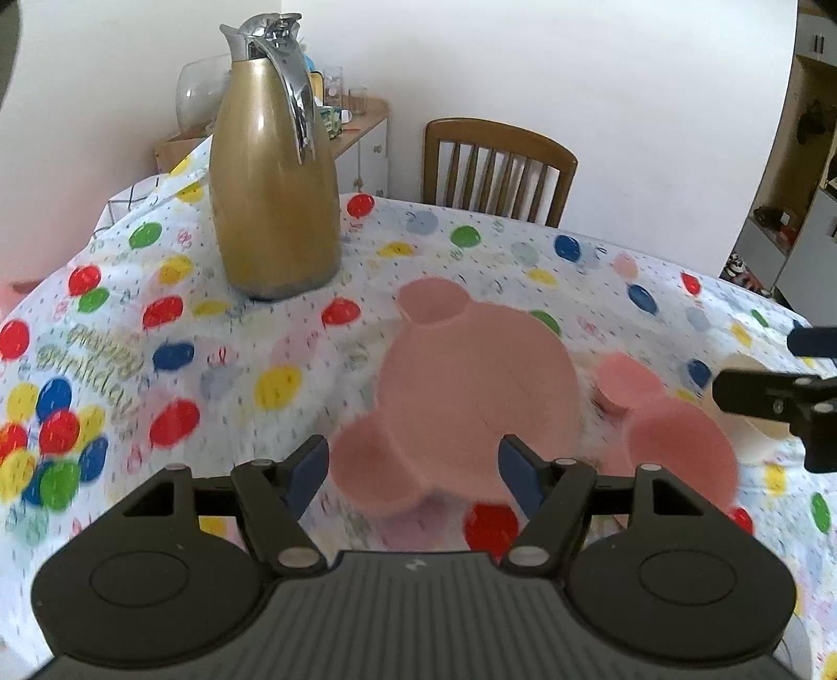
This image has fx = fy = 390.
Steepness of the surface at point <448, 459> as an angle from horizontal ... 24 deg
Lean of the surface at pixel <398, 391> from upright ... 58 deg
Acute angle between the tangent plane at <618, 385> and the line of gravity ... 88 deg
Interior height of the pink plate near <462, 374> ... 2.5 cm
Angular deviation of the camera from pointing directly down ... 45 deg
